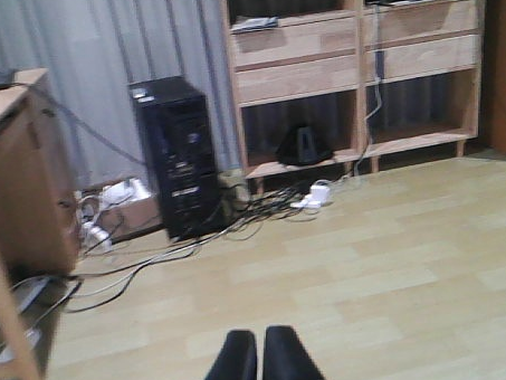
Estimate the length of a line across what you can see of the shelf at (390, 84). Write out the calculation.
Actual size ~ 119.1 cm
Endpoints: (232, 84), (478, 84)
Size in the image = 478 - 232 = 246 px
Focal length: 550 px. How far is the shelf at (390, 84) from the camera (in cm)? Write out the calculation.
Distance from the camera = focal length * actual size / size in the image = 550 * 119.1 / 246 = 266.3 cm
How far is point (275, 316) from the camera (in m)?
1.757
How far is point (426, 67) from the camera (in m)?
2.548
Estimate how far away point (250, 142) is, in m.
2.905
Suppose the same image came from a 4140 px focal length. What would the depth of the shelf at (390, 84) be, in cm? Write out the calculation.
Distance from the camera = focal length * actual size / size in the image = 4140 * 119.1 / 246 = 2004.4 cm
